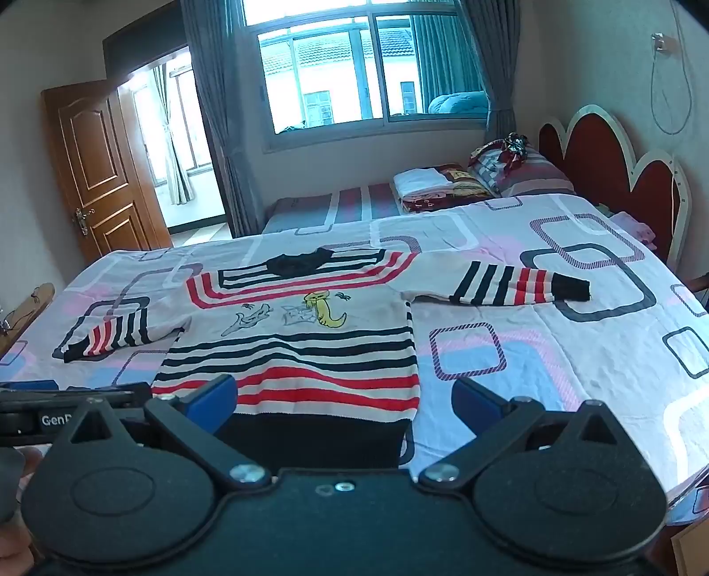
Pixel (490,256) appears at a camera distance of 68 cm.
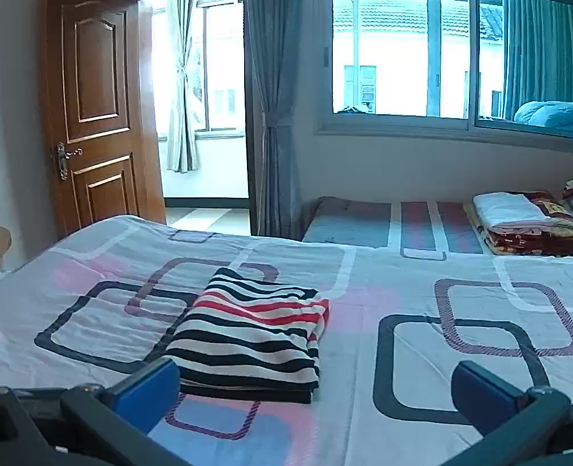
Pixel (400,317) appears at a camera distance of 68 cm.
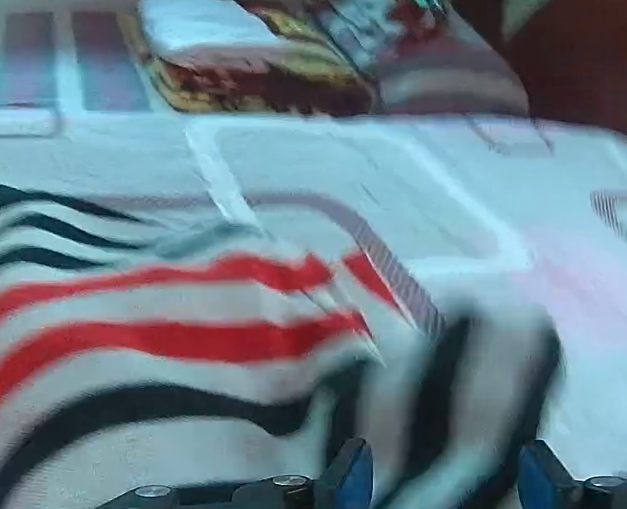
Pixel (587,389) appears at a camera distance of 37 cm.
